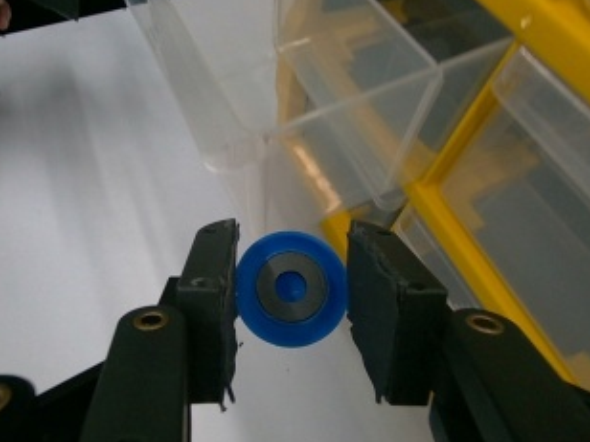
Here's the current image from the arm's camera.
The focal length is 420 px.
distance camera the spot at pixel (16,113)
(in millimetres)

351 mm

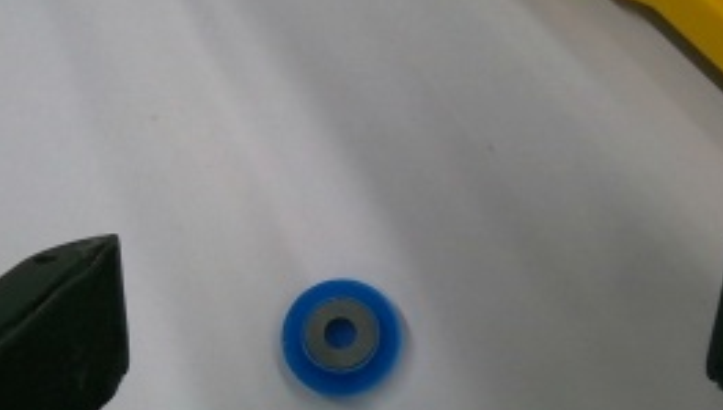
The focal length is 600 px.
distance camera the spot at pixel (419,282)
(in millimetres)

160 mm

